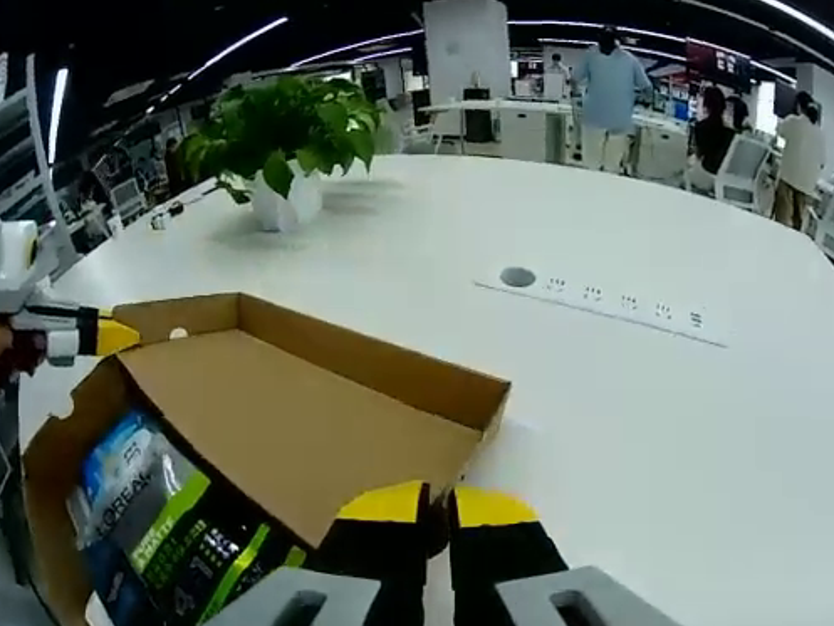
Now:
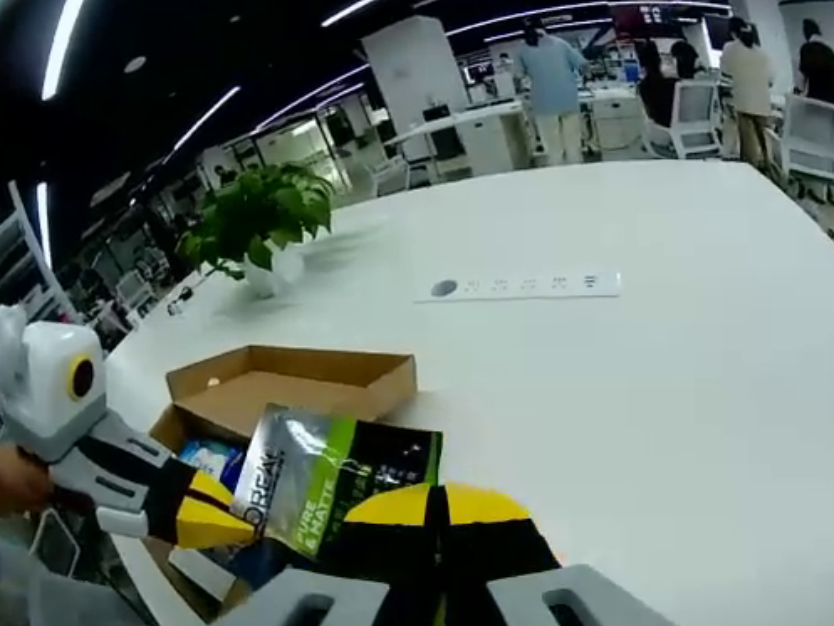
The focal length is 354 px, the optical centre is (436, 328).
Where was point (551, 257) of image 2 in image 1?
[644, 277]
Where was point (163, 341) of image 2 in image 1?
[143, 257]
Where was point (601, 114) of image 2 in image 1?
[648, 141]
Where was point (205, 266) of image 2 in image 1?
[205, 183]
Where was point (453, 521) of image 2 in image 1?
on the gripper
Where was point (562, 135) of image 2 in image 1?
[605, 150]
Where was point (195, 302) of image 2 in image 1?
[184, 220]
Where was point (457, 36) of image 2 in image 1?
[517, 27]
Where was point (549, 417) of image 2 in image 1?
[669, 492]
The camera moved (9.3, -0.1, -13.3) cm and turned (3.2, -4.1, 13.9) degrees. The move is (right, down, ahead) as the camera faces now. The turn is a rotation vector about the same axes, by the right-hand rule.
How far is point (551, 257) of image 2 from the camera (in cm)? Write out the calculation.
Match in image 1: (644, 277)
Lens distortion: too large to triangulate
Depth ≈ 49.9 cm
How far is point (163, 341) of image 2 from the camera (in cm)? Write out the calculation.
Match in image 1: (143, 257)
Lens distortion: too large to triangulate
Depth ≈ 86.8 cm
